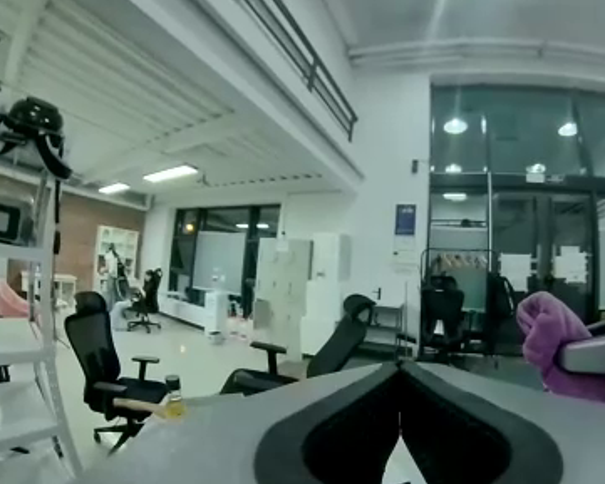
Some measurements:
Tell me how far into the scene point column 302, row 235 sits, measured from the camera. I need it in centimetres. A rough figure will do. 412 centimetres
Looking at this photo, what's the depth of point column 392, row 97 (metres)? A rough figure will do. 3.70 metres
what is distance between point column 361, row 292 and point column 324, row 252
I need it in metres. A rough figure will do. 0.77 metres
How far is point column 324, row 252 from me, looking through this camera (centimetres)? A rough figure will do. 354 centimetres
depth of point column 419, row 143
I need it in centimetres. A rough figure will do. 338 centimetres
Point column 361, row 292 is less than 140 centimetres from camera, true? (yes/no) No
